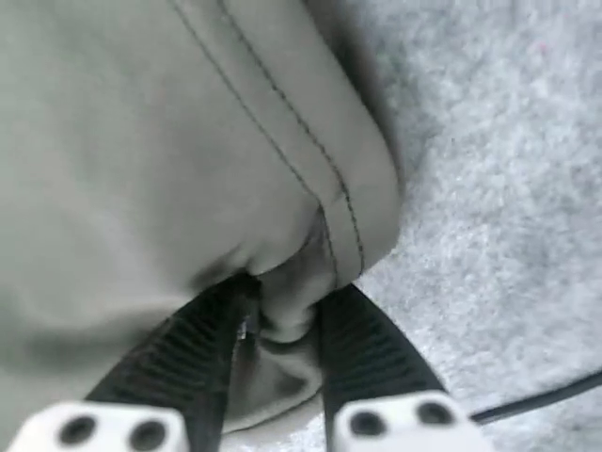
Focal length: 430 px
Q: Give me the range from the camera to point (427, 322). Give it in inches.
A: 4.8 inches
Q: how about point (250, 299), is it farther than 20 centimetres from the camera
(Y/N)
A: N
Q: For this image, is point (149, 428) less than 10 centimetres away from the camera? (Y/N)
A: Y
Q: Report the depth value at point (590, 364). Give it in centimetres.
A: 12.6 centimetres
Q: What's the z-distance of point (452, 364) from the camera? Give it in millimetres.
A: 129 millimetres
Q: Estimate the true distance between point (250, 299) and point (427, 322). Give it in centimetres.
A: 5.1 centimetres
